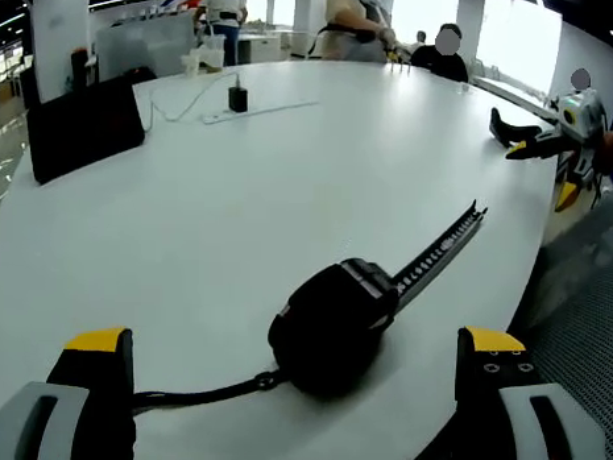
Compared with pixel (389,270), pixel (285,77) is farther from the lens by 62.4 centimetres.
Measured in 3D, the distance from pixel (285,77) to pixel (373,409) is 101.0 centimetres.
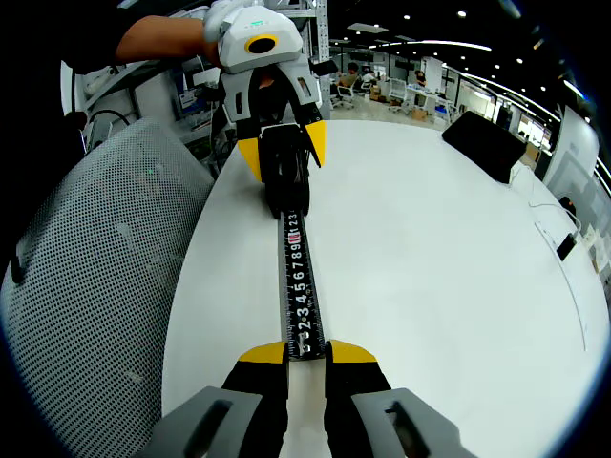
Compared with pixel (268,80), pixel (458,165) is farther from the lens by 13.3 centimetres.
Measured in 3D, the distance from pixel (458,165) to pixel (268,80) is 38.3 centimetres.
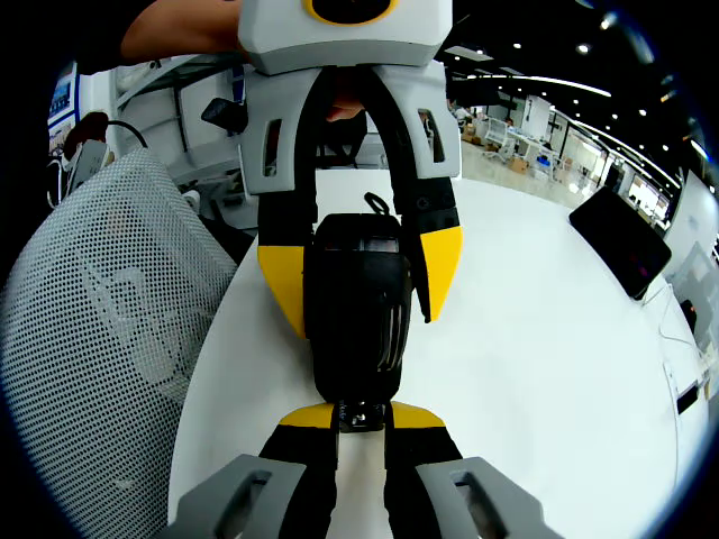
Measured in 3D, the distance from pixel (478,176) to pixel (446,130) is 279.6 centimetres.
